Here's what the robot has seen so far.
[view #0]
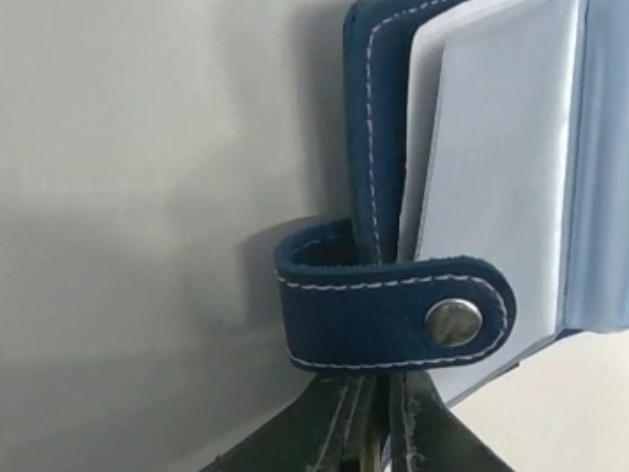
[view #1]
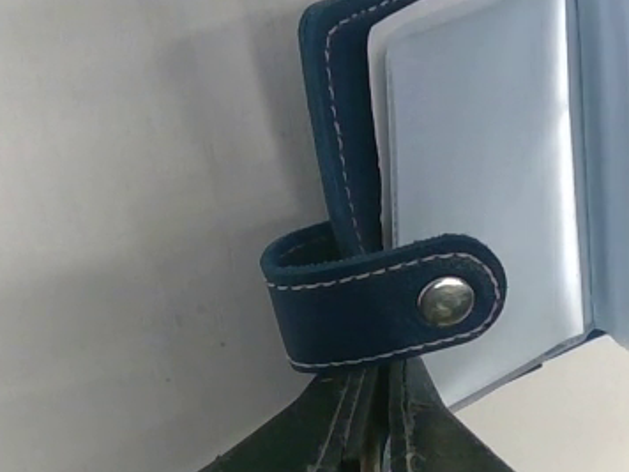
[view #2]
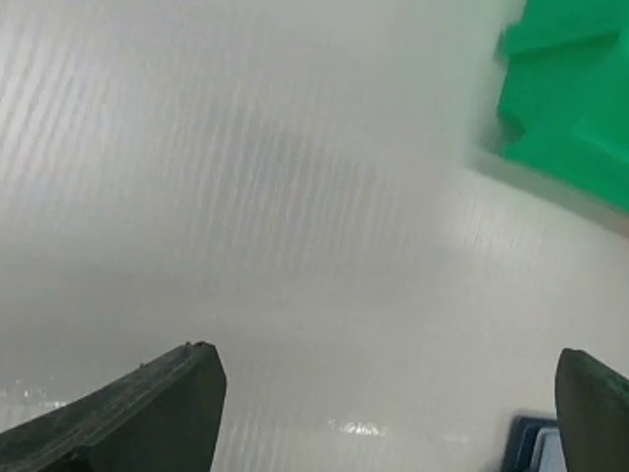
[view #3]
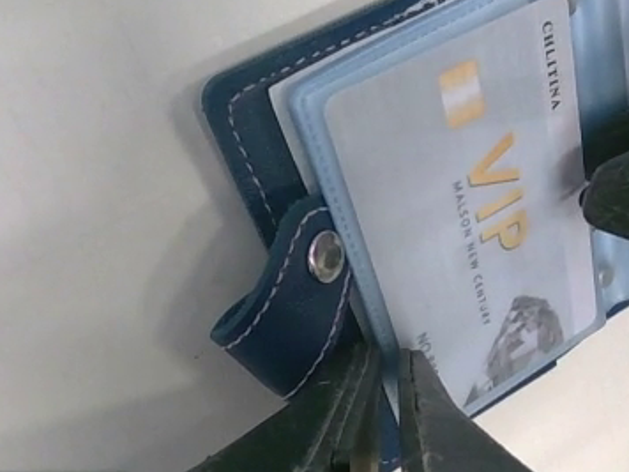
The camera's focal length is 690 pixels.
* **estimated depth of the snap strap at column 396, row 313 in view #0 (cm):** 11.9
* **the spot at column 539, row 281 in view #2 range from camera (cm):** 33.5
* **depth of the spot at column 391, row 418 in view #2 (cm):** 29.9
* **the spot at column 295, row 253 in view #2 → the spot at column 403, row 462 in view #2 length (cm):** 10.9
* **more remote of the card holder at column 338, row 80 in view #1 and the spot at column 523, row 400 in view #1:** spot at column 523, row 400 in view #1
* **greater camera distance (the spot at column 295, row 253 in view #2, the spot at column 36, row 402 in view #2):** spot at column 295, row 253 in view #2
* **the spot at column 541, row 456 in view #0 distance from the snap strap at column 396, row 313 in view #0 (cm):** 13.1
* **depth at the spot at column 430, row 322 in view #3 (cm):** 14.4
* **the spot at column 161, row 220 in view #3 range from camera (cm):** 12.4
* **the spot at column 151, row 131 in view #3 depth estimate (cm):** 11.9
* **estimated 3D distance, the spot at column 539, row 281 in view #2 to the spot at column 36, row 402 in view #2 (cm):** 22.8
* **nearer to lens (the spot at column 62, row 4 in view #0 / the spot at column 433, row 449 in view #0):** spot at column 433, row 449 in view #0
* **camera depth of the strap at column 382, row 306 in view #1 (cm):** 12.1
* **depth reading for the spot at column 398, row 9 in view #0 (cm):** 12.2
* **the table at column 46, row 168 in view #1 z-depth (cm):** 13.0
